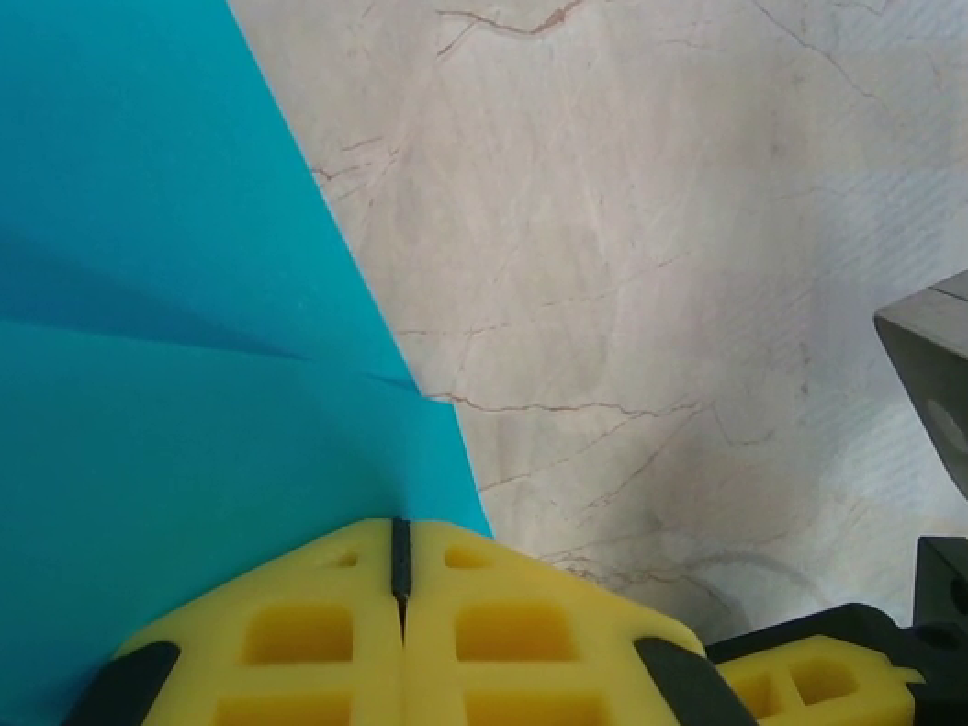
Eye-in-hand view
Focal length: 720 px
### Is the teal sheet located at (116, 377) less than 3.2 inches away from the gripper tips or not?
Yes

